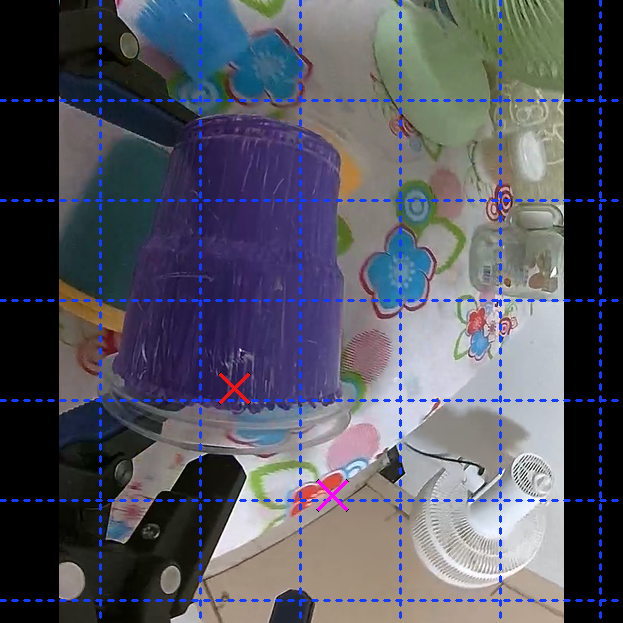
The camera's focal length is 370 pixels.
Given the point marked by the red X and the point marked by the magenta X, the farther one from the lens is the point marked by the magenta X.
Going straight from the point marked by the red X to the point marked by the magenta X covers 1421 millimeters.
